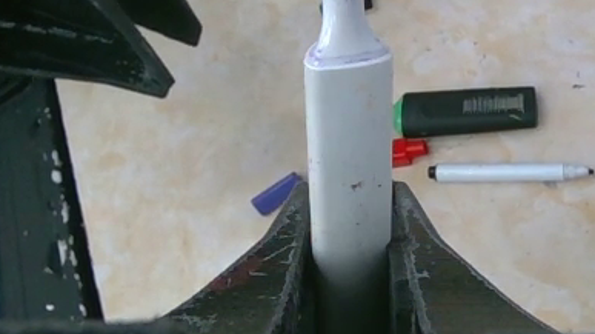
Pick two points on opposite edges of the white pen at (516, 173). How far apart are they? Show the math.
True size ≈ 8.5 cm
Edges: (428, 173), (594, 173)
Size in the image = 594 - 428 = 166 px
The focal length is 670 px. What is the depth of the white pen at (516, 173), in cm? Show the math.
Distance = focal length * true size / size in the image = 670 * 8.5 / 166 = 34.3 cm
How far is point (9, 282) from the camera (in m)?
0.432
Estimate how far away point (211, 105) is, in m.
0.448
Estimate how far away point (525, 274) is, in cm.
32.4
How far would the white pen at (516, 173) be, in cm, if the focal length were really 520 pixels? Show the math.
Distance = focal length * true size / size in the image = 520 * 8.5 / 166 = 26.6 cm
